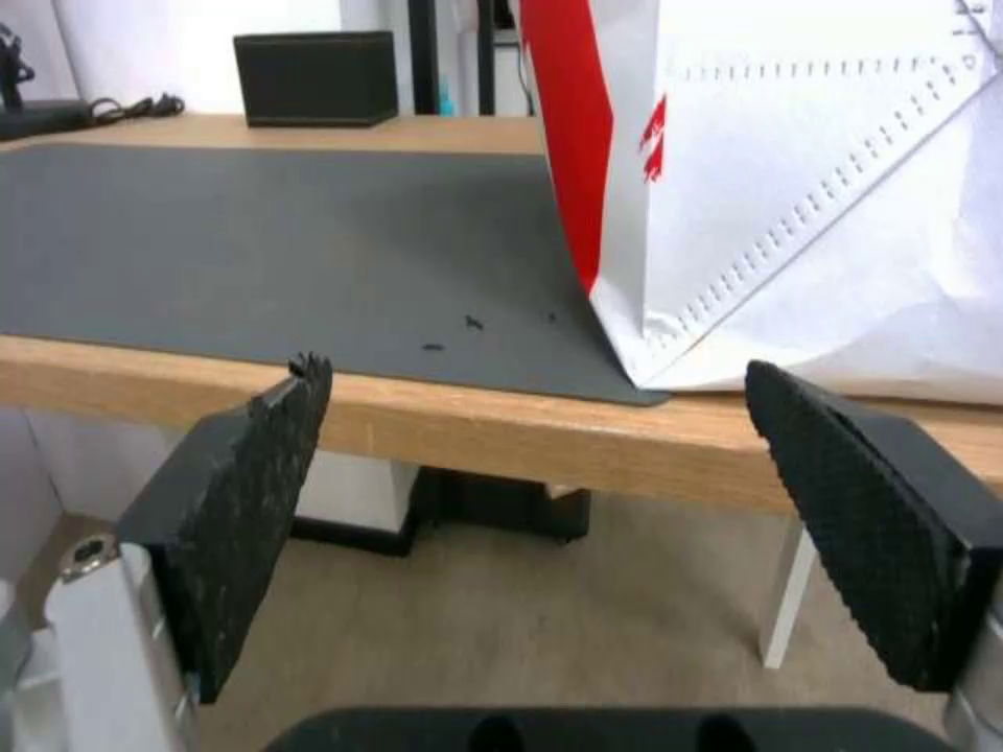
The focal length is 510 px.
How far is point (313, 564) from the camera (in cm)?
118.1
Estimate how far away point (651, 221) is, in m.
0.202
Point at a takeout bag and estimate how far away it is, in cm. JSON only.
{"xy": [778, 168], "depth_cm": 18.5}
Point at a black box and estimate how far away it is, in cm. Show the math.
Position in the image: (301, 79)
Edges: (240, 81), (395, 78)
Span in pixels = √((395 - 240)² + (81 - 78)²) = 155 px
Physical span ≈ 22.6 cm
Depth = focal length × physical span / span in pixels = 510 × 22.6 / 155 = 74.4 cm
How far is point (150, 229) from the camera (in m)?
0.421
